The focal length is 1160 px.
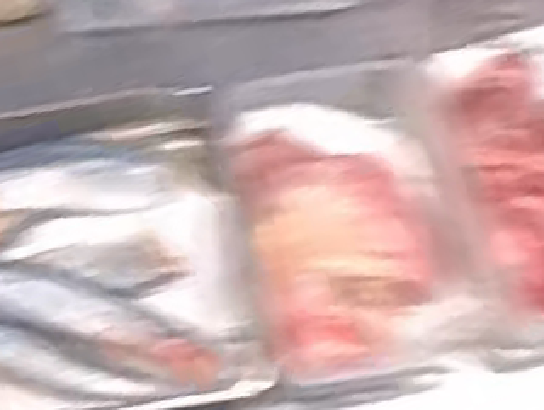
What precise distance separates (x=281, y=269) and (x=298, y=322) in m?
0.038

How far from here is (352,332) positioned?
0.729 m

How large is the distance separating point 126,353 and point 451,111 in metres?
0.280

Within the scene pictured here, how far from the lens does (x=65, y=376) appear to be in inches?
29.82

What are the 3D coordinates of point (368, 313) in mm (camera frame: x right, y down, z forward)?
(60, 68, 731)

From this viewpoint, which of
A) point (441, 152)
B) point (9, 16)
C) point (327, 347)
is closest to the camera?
point (327, 347)

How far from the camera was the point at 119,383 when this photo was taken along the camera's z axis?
75.3 centimetres

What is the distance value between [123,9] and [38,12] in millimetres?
69

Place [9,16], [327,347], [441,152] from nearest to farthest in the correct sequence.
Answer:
[327,347]
[441,152]
[9,16]

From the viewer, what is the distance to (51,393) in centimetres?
75.6

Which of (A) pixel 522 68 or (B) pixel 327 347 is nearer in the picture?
(B) pixel 327 347

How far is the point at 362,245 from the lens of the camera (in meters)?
0.742

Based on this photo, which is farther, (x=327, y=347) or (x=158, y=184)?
(x=158, y=184)

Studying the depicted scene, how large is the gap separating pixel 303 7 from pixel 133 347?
30.2 cm

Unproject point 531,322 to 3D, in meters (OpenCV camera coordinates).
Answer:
(0.160, 0.072, 0.732)

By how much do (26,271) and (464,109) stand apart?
321 mm

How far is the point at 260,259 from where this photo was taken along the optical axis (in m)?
0.757

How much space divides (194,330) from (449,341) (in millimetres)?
164

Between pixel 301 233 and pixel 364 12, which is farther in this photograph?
pixel 364 12

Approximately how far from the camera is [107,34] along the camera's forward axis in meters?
0.890

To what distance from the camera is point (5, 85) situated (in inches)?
34.85

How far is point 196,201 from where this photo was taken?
81.7 centimetres

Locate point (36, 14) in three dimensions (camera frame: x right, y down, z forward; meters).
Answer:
(-0.185, -0.149, 0.892)
